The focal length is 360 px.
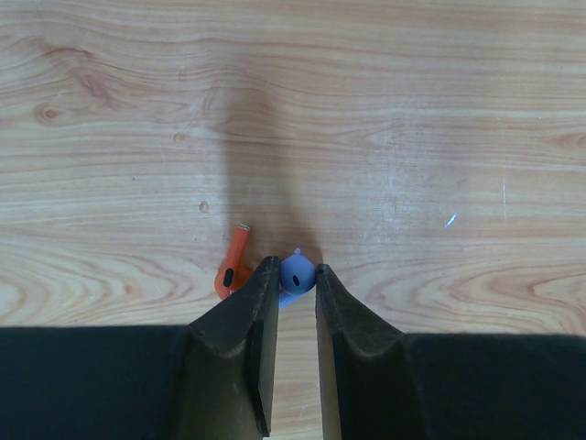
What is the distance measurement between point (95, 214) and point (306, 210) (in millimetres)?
82

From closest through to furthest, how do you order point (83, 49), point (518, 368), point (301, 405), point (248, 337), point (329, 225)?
point (518, 368) → point (248, 337) → point (83, 49) → point (329, 225) → point (301, 405)

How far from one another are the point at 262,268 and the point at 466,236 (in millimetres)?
87

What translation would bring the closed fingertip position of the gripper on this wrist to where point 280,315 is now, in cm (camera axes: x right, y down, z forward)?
(-0.7, 2.4, 1.4)

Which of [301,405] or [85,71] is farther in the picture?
[301,405]

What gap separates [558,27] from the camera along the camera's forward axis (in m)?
0.118

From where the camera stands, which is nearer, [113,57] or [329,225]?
[113,57]

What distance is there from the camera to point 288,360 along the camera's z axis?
0.175 meters

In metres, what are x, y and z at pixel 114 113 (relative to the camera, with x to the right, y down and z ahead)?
(-0.063, -0.038, 0.122)

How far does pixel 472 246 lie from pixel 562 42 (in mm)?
80

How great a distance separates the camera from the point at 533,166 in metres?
0.139

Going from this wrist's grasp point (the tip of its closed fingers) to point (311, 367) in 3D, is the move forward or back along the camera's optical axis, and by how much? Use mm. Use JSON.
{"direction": "forward", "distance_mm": 28}

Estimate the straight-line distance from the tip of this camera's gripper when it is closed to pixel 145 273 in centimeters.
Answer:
6.4

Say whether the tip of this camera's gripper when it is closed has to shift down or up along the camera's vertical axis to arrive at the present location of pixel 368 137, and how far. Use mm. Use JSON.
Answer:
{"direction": "up", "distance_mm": 50}

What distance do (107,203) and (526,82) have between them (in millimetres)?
160

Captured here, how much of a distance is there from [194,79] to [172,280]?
0.082 m

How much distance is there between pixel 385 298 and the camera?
162 millimetres

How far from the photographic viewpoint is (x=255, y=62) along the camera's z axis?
0.118 metres

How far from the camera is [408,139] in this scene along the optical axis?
0.132 meters

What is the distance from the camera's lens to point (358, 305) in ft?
0.314

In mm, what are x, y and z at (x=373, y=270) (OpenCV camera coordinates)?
(32, 21, 155)

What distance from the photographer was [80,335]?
3.4cm

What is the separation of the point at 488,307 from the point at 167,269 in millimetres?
147

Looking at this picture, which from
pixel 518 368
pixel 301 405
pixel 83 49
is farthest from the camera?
pixel 301 405

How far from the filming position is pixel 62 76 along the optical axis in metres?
0.116

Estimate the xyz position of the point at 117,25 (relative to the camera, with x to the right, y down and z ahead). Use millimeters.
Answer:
(-57, -62, 111)

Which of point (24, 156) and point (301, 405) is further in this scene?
point (301, 405)
